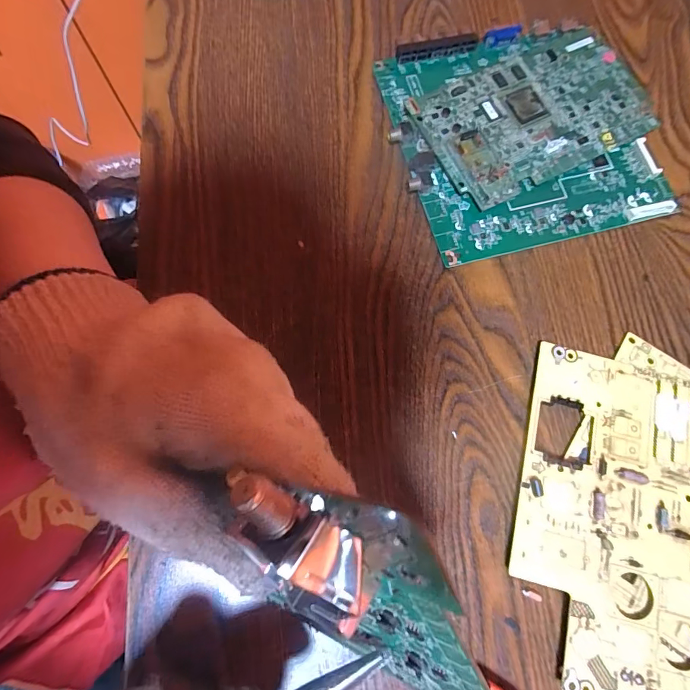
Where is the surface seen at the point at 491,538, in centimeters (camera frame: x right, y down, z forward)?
(8.8, 11.7, 25.2)

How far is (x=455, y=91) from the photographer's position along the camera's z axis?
30.4cm

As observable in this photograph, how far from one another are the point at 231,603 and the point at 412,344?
0.620 ft

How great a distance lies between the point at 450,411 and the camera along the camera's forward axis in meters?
0.270

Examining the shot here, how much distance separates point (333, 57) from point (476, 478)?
0.329 meters

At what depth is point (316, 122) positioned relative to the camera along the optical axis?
0.318 metres

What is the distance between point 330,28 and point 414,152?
0.435ft

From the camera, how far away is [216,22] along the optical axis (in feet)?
1.112

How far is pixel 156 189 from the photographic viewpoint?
0.308 m

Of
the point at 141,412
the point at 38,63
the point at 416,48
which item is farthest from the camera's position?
the point at 38,63

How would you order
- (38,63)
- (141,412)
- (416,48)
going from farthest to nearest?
1. (38,63)
2. (416,48)
3. (141,412)

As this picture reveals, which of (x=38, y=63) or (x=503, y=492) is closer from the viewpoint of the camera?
(x=503, y=492)

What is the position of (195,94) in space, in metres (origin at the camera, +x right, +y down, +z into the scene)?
(-0.116, -0.195, 0.324)

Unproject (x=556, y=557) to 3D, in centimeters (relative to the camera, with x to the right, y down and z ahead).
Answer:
(12.2, 12.3, 24.1)

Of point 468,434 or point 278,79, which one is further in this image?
point 278,79

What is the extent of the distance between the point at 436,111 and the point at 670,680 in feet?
1.236

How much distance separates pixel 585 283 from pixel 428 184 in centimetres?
13.1

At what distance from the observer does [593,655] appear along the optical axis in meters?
0.229

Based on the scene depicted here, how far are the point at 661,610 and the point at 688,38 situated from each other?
43.7cm

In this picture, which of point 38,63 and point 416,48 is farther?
point 38,63

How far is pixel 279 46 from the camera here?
335 mm

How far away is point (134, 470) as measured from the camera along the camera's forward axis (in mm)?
119

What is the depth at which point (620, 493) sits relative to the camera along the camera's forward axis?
25.2 cm
